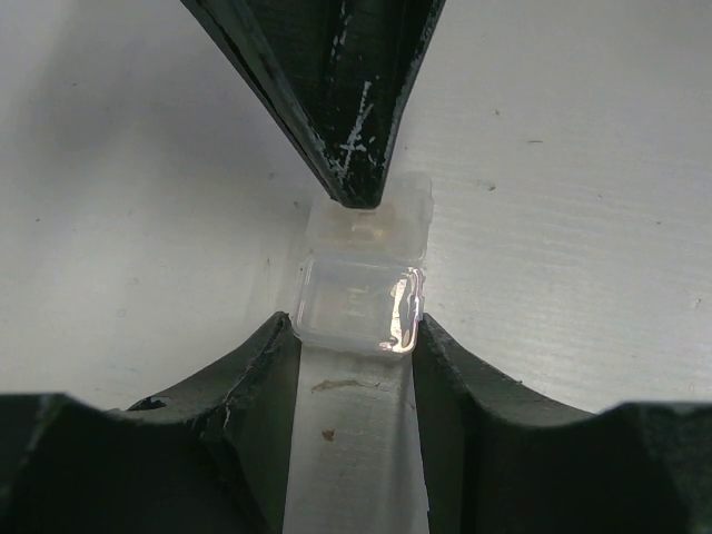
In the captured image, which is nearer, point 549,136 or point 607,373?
point 607,373

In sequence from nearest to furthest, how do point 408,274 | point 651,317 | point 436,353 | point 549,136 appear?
point 436,353 → point 408,274 → point 651,317 → point 549,136

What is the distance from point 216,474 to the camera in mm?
63

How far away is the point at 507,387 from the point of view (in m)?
0.08

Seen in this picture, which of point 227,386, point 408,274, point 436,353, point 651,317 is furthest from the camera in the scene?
point 651,317

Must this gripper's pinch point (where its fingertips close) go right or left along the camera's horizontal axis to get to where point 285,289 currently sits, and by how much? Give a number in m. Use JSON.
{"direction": "left", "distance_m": 0.026}

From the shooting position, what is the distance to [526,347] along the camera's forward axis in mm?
154

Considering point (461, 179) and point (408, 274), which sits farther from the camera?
point (461, 179)

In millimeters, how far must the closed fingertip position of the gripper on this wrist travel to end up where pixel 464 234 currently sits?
56

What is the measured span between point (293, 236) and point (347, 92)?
70 mm

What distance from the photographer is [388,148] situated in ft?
0.41

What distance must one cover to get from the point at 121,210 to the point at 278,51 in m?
0.11

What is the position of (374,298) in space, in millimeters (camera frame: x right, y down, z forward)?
(5, 8, 132)

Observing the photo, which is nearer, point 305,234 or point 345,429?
point 345,429

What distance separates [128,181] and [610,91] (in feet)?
0.69

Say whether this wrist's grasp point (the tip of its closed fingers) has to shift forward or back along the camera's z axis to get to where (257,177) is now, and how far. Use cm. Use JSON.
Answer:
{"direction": "forward", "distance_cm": 2.7}

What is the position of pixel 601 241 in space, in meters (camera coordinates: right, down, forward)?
(0.095, -0.011, 0.167)

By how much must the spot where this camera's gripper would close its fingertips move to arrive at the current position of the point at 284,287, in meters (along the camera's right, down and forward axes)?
(-0.027, -0.012, 0.012)

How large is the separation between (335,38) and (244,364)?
78 millimetres

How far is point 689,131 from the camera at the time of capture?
183 mm

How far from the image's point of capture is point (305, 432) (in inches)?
5.72

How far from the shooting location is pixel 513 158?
0.18 m

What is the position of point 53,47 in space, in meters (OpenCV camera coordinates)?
(-0.138, -0.102, 0.197)

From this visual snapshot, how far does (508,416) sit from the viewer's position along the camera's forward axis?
0.06 metres

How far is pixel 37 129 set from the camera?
18.3 centimetres

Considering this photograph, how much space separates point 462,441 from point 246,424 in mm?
39

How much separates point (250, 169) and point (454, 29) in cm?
11.6
